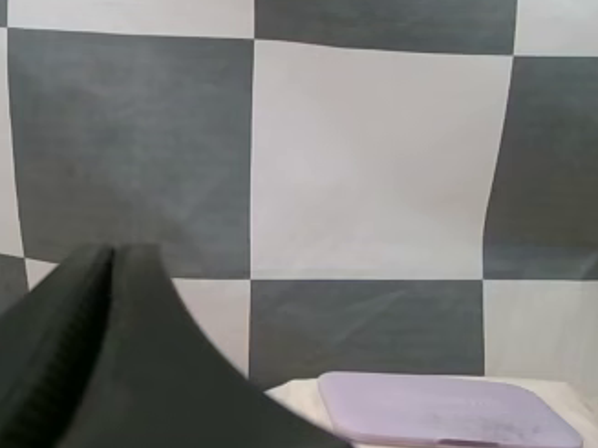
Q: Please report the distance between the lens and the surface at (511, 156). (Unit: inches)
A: 18.1 in from the camera.
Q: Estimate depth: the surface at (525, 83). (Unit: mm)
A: The camera is 439 mm from the surface at (525, 83).
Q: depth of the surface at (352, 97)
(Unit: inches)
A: I'd estimate 17.6 in.
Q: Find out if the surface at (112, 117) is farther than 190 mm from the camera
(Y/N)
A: Y.
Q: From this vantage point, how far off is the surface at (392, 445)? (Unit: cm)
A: Approximately 31.6 cm.
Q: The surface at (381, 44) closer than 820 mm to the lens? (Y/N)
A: Y.
